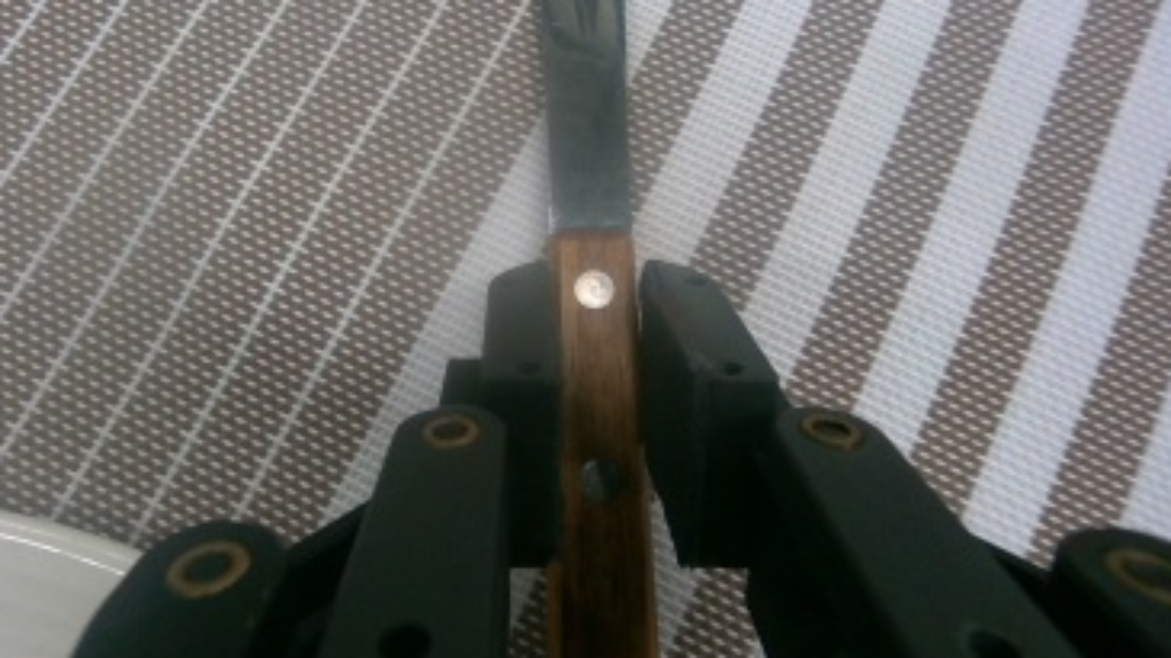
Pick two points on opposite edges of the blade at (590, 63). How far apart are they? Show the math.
Real size ≈ 1.1 cm
Endpoints: (547, 65), (624, 62)
Size in the image = √((624 - 547)² + (65 - 62)²) = 77 px
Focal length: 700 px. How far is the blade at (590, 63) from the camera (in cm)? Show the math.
Distance = focal length · real size / size in the image = 700 · 1.1 / 77 = 10.0 cm
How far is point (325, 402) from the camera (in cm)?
11.4
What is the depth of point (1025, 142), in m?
0.13
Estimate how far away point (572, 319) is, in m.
0.09
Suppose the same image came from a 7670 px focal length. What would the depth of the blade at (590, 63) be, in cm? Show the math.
Distance = focal length · real size / size in the image = 7670 · 1.1 / 77 = 109.6 cm
